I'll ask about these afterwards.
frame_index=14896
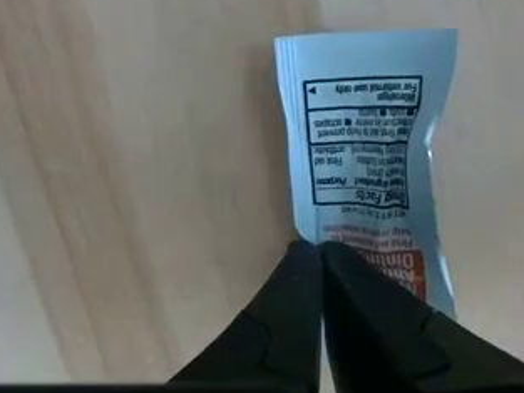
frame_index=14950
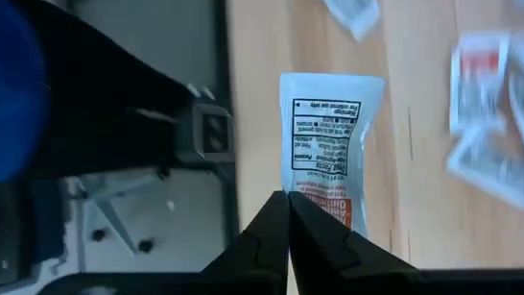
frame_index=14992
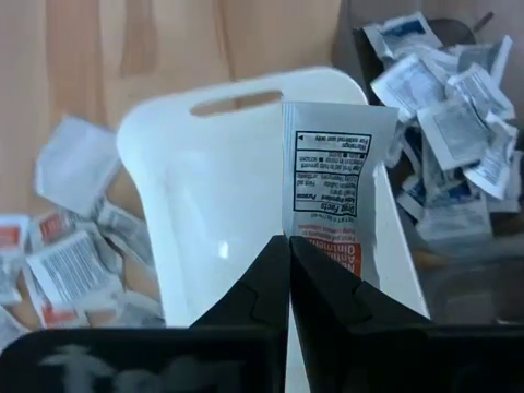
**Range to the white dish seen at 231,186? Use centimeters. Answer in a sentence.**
The depth is 26.5 cm.

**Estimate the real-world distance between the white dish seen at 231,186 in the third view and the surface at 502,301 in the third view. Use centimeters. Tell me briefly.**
Looks like 22.0 cm.

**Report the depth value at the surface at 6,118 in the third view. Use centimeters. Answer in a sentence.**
The camera is 27.1 cm from the surface at 6,118 in the third view.

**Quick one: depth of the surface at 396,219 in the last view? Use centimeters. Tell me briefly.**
Somewhere near 18.2 cm.

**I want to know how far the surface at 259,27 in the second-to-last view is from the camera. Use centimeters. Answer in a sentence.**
I'd say 29.4 cm.

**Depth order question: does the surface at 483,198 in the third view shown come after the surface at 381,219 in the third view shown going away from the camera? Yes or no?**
yes

